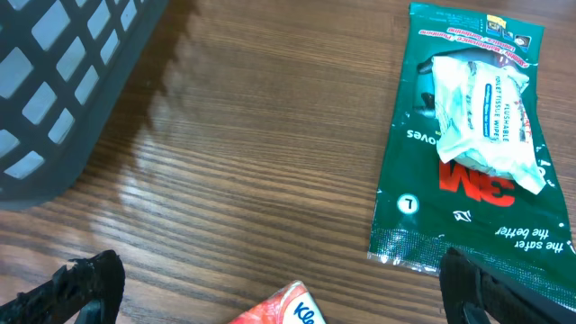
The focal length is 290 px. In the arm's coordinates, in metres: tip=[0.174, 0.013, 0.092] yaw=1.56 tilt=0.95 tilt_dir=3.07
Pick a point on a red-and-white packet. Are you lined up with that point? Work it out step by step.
Red-and-white packet: at (289, 309)
Going straight down, the gripper lands at: (272, 291)
Offset right in the picture ≈ 0.009 m
Offset up in the picture ≈ -0.011 m
Picture right, in the arm's axes = (cos(yaw), sin(yaw)) = (cos(1.56), sin(1.56)) = (0.011, 1.000)
Picture up, in the arm's axes = (-sin(yaw), cos(yaw)) = (-1.000, 0.011)
Move = offset right * picture right + offset up * picture up = 0.009 * (0.011, 1.000) + (-0.011) * (-1.000, 0.011) = (0.011, 0.009) m
New position = tip + move = (0.174, 0.013) + (0.011, 0.009) = (0.185, 0.022) m
Distance to move = sqrt(0.011^2 + 0.009^2) = 0.014 m
Lined up (within 0.02 m)? 0.014 < 0.02, so yes
